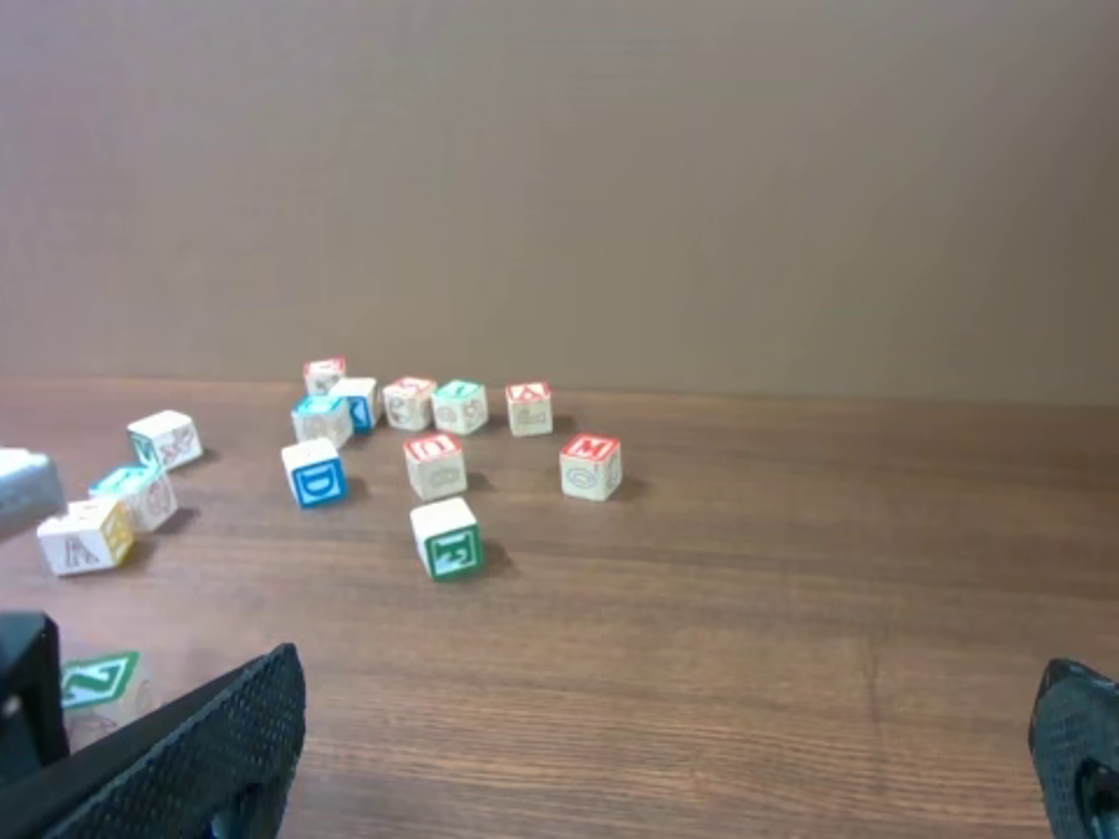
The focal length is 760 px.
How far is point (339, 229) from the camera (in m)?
0.60
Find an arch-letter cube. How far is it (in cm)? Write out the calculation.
Position in the image: (590, 455)
Endpoints: (590, 434), (590, 499)
Size in pixels = 499 − 434 = 65 px
True size ≈ 4.2 cm
Depth = focal length × true size ÷ size in pixels = 760 × 4.2 ÷ 65 = 49.1 cm
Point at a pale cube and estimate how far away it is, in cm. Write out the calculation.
Position in the image: (87, 534)
Endpoints: (79, 501), (91, 570)
Size in pixels = √((91 − 79)² + (570 − 501)²) = 70 px
True size ≈ 4.0 cm
Depth = focal length × true size ÷ size in pixels = 760 × 4.0 ÷ 70 = 43.4 cm
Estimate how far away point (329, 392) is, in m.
0.57
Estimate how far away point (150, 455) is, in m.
0.52
